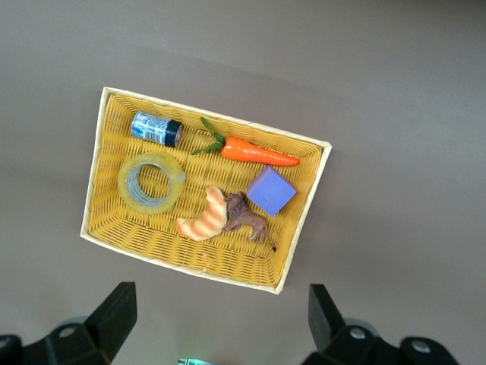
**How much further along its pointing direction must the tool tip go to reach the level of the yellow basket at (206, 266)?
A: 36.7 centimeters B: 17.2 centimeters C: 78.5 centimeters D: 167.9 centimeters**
A: 36.7 centimeters

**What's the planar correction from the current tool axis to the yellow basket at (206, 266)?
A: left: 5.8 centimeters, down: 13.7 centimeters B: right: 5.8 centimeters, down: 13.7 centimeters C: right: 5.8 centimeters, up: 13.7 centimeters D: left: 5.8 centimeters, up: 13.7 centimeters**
A: left: 5.8 centimeters, down: 13.7 centimeters

